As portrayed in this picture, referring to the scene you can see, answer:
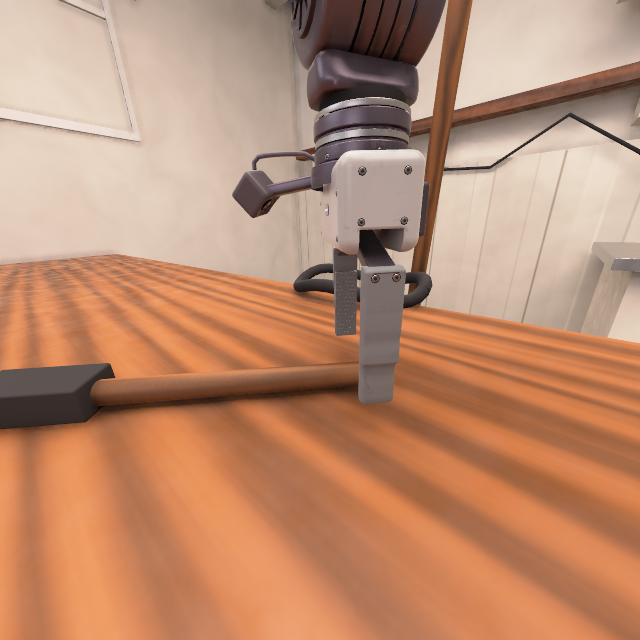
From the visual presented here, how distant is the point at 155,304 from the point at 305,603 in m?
0.537

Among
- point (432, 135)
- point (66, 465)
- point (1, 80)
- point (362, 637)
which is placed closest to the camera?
point (362, 637)

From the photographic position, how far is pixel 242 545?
0.407 ft

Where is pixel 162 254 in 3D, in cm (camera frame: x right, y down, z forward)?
(-105.6, -43.9, 174.7)

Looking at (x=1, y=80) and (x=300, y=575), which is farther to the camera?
(x=1, y=80)

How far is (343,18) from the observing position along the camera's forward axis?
13.2cm

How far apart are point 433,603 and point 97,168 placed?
204.8cm

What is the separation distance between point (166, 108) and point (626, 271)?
2421 millimetres

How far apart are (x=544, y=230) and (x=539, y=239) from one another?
5.0 cm

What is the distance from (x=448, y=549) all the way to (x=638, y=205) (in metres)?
1.920

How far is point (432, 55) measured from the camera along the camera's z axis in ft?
5.270

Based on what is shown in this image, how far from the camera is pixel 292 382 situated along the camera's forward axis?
0.224 m

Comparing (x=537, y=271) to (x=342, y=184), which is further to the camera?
(x=537, y=271)

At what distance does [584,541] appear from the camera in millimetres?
121

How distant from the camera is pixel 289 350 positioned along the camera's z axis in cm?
31.1

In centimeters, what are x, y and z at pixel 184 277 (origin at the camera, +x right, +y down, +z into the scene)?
(-40.0, -12.5, 76.9)

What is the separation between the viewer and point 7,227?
1226 millimetres

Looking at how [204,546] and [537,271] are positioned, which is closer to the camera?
[204,546]

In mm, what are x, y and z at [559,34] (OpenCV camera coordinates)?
(1170, -1395, 1273)

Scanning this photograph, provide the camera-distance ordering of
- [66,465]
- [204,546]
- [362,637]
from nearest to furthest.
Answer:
[362,637]
[204,546]
[66,465]

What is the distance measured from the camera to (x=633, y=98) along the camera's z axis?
1.192m

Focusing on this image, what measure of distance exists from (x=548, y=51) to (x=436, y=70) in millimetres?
560

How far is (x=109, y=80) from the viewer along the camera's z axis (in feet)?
4.548
